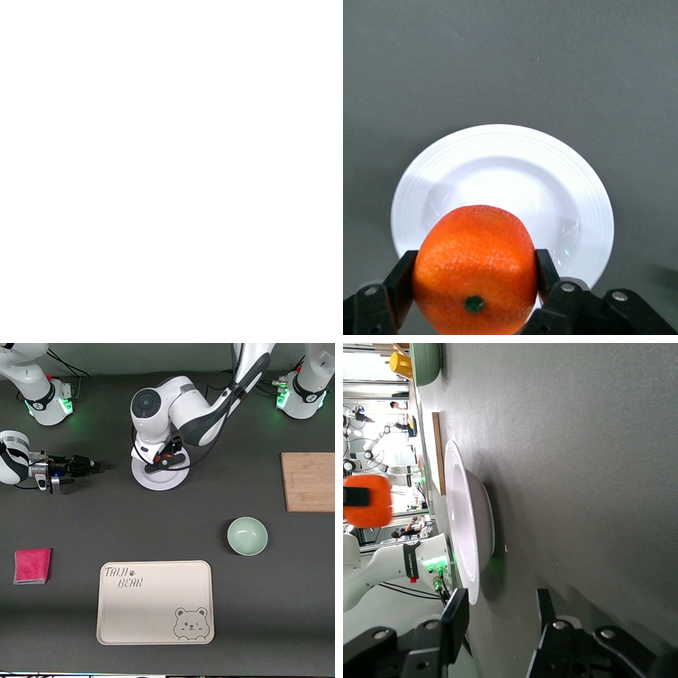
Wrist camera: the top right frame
Q: Let me check the distance from point (512,148) to the orange seen at (475,269). Measure in millimetres. Leave out the unit.
A: 148
Q: Find the distance between the orange seen at (475,269) and the camera. Measure in millimetres. Leave out the unit.
A: 119
Q: Checking: how far is the glossy white plate seen at (500,167) from my camera right now, in millimetres? Leave out the unit.
A: 272
Q: Which is further off, point (595,28) or point (542,220)?
A: point (542,220)
Q: Find the depth of point (435,119). Measure in millimetres. Leave out the unit.
A: 276
Q: How much distance lies between point (595,28) and the glossy white plate seen at (500,167), point to point, in millimetres? Leave out the unit.
A: 155
Q: need distance point (542,220) to point (435,119)
Measure in millimetres. Leave out the unit.
A: 154
Q: How far from the camera would you say point (512,148) is, in millimetres? Leave out the unit.
A: 252
